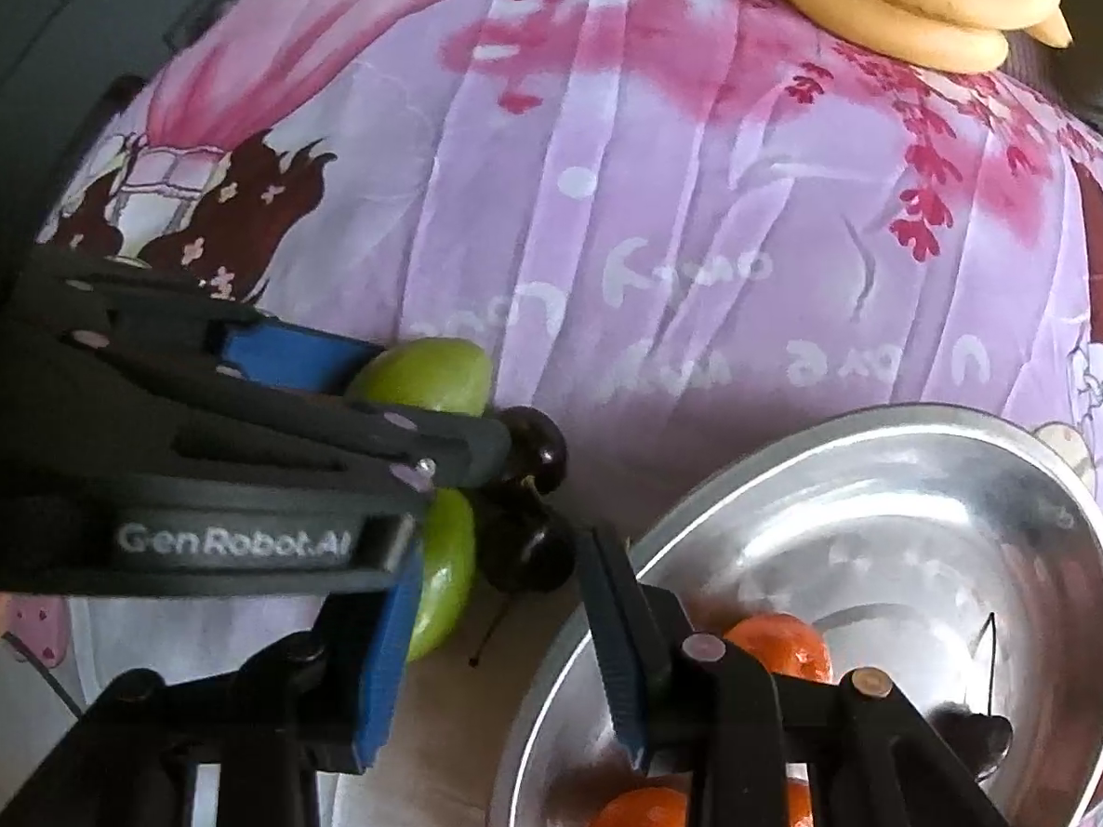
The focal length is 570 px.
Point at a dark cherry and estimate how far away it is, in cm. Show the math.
Pixel: (538, 449)
Edge pixels: (530, 406), (532, 480)
Size in pixels = √((532 - 530)² + (480 - 406)²) = 74 px
Actual size ≈ 2.2 cm
Distance = focal length × actual size / size in pixels = 570 × 2.2 / 74 = 16.9 cm
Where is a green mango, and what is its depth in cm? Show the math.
Pixel: (430, 374)
Edge pixels: (368, 363), (491, 381)
Size in pixels = √((491 - 368)² + (381 - 363)²) = 124 px
Actual size ≈ 3.7 cm
Distance = focal length × actual size / size in pixels = 570 × 3.7 / 124 = 17.0 cm
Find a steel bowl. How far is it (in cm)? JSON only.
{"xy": [895, 525], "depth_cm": 14.9}
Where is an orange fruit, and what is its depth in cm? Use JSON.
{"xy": [776, 638], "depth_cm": 12.7}
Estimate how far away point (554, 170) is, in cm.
20.1
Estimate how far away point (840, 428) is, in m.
0.132
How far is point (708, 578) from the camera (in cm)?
15.3
